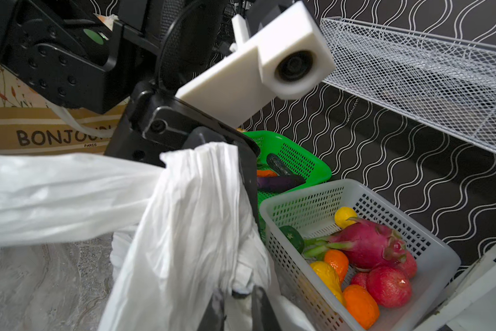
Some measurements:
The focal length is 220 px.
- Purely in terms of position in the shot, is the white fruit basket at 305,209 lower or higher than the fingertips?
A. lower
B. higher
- B
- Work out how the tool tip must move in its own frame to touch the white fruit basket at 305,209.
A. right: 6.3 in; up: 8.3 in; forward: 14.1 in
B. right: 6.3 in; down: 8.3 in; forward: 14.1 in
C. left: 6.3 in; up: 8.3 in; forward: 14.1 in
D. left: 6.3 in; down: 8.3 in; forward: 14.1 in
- B
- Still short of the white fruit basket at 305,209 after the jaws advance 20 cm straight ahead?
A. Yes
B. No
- A
